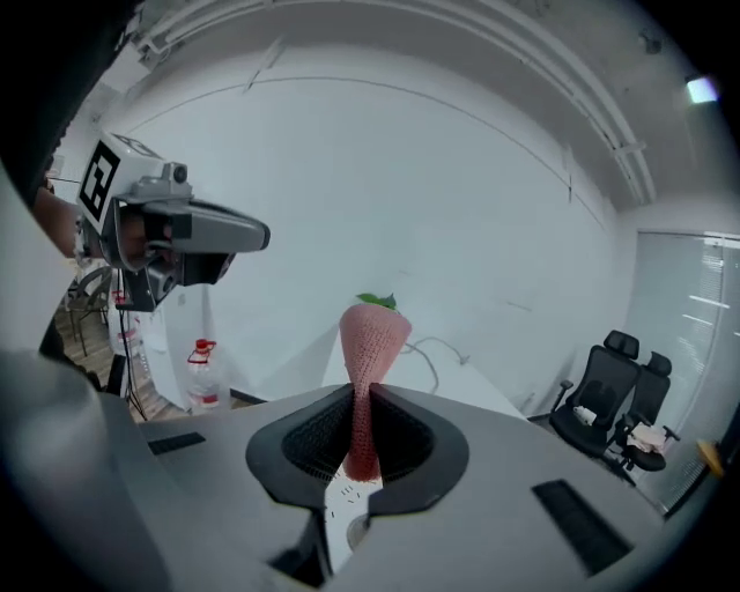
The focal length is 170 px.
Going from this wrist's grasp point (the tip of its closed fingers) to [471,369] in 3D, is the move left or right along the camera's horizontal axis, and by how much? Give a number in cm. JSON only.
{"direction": "right", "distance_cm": 43.7}

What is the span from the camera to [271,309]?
84.9cm

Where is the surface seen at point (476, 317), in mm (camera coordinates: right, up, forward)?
(630, -114, 937)

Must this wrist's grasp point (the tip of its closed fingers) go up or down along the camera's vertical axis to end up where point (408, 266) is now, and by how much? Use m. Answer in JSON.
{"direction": "up", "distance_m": 0.211}

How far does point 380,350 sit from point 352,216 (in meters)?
0.80

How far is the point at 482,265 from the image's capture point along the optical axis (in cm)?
87.7

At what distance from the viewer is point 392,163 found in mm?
738

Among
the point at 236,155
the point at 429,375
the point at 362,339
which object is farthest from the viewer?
the point at 236,155

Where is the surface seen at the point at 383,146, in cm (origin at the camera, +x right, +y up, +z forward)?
(6.7, 75.9, 71.4)

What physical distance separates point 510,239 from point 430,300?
0.63 meters

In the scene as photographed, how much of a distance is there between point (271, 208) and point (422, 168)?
78.7 cm

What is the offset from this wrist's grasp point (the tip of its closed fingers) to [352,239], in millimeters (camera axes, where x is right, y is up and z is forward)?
(-78, 331, 705)

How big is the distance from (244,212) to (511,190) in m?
1.52

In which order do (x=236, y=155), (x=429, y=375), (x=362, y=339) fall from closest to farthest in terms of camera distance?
(x=362, y=339) → (x=429, y=375) → (x=236, y=155)

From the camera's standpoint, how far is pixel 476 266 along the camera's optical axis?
0.88 metres

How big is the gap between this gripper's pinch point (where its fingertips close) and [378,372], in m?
0.01

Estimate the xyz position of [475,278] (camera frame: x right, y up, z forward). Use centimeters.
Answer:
(59.1, 11.2, 89.0)

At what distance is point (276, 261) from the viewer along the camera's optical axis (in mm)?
808

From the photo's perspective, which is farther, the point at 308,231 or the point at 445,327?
the point at 445,327

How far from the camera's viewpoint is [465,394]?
476 millimetres

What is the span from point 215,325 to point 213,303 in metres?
0.14

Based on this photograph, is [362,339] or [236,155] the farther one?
[236,155]

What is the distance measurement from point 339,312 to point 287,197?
63.6cm

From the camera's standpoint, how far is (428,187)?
0.78 metres

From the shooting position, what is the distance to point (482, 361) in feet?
3.29

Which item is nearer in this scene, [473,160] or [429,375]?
[429,375]

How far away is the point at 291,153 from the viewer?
0.69m
